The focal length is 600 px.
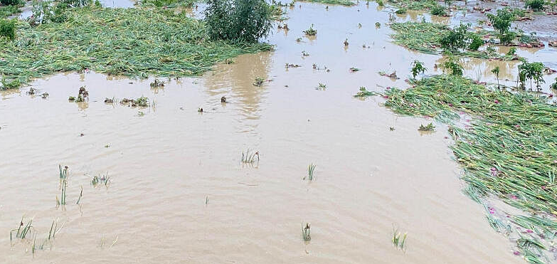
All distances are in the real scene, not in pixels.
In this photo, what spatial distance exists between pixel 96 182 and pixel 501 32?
1009cm

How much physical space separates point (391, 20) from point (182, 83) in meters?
7.37

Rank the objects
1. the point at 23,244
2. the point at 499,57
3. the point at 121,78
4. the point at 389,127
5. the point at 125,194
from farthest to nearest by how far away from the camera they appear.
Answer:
the point at 499,57 → the point at 121,78 → the point at 389,127 → the point at 125,194 → the point at 23,244

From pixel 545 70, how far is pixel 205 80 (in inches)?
210

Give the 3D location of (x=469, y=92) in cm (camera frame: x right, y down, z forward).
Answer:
(274, -57, 879)

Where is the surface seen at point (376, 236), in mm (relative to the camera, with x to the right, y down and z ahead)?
(810, 866, 5087)

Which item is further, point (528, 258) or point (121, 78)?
point (121, 78)

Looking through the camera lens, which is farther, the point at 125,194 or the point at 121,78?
the point at 121,78

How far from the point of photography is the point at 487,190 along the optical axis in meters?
5.90

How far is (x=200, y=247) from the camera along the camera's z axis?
15.6ft

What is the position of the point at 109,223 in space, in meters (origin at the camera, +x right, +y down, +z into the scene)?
(-1.42, 0.77, 5.01)

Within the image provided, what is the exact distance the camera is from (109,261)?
4.49m

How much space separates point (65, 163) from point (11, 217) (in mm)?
1145

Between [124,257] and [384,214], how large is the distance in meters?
2.31

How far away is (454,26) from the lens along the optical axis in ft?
46.6

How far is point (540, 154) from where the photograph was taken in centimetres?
659

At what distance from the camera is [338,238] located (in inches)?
197

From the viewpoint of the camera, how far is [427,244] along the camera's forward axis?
16.4 ft

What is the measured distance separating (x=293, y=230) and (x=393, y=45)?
7.88 meters

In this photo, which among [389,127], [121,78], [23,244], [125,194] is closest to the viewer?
[23,244]

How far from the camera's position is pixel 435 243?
5023 mm

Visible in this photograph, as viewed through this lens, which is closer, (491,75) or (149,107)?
(149,107)

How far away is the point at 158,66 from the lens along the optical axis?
9.69 metres
